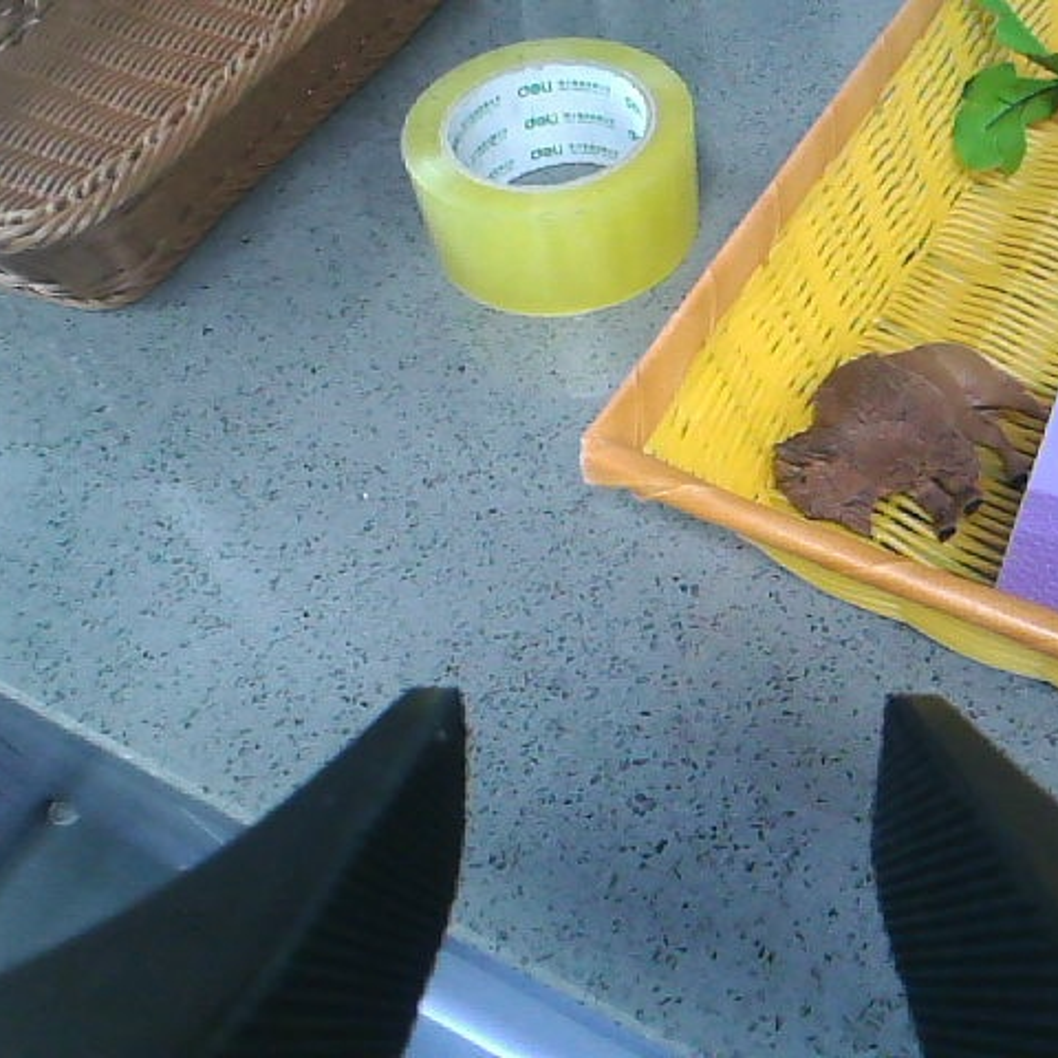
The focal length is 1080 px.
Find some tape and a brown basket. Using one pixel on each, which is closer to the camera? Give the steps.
Tape: at (596, 115), depth ≈ 45.0 cm
Brown basket: at (104, 166), depth ≈ 38.5 cm
Comparison: 38.5 < 45.0
Closer to the camera: brown basket
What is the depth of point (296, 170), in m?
0.474
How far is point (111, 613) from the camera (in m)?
0.349
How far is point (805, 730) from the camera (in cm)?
31.1
